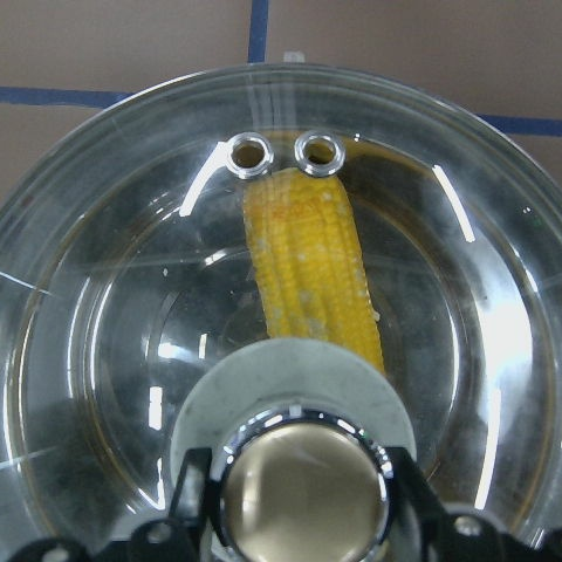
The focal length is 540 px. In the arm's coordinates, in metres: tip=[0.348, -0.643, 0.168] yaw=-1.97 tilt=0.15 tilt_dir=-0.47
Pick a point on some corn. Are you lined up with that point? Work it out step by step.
Corn: pixel (301, 231)
Spot straight below the gripper: (295, 477)
Gap right in the picture ≈ 0.009 m
Gap up in the picture ≈ 0.081 m
Picture right, in the arm's axes = (cos(yaw), sin(yaw)) = (cos(-1.97), sin(-1.97)) = (-0.389, -0.921)
Picture up, in the arm's axes = (-sin(yaw), cos(yaw)) = (0.921, -0.389)
Move = gap right × picture right + gap up × picture up = 0.009 × (-0.389, -0.921) + 0.081 × (0.921, -0.389) = (0.071, -0.040) m
New position = tip + move = (0.348, -0.643) + (0.071, -0.040) = (0.419, -0.683) m
Distance to move = √(0.071² + (-0.040)²) = 0.081 m
Lined up (within 0.02 m)? 0.081 ≥ 0.02, so no
